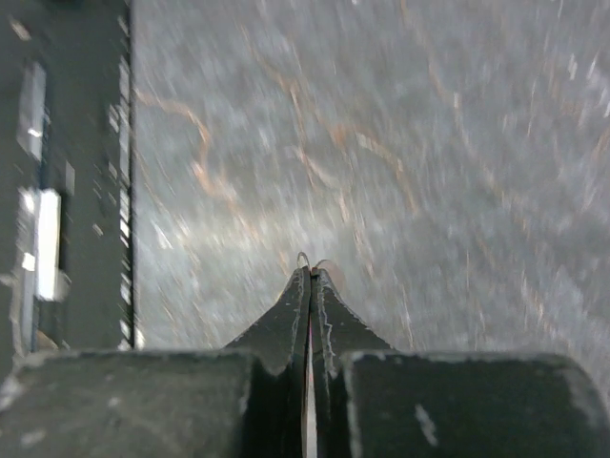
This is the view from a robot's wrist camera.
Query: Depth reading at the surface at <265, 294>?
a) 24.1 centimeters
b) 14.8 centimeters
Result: a
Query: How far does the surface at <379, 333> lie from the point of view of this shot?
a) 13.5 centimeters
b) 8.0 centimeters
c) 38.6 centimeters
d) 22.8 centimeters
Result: d
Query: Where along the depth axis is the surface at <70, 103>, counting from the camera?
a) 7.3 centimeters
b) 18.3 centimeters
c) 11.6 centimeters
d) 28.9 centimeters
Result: d
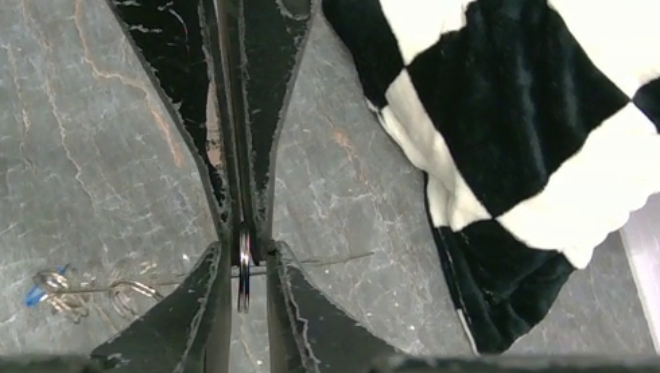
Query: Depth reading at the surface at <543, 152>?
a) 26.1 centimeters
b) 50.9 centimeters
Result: b
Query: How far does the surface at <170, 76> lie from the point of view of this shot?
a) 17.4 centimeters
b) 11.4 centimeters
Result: b
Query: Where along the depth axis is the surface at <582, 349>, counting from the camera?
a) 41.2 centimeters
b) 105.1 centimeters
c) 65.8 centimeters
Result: c
